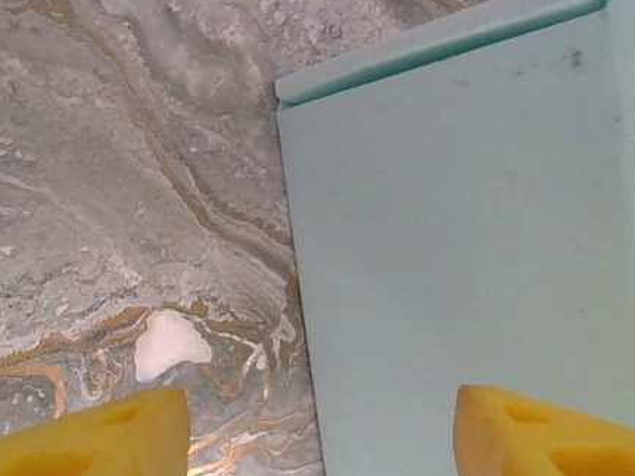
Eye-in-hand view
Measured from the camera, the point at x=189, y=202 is 16 cm away.
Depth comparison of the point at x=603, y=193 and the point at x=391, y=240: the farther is the point at x=391, y=240.
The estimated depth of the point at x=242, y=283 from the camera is 17 cm.
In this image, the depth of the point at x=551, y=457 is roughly 7 cm.
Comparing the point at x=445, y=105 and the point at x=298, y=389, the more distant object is the point at x=298, y=389.
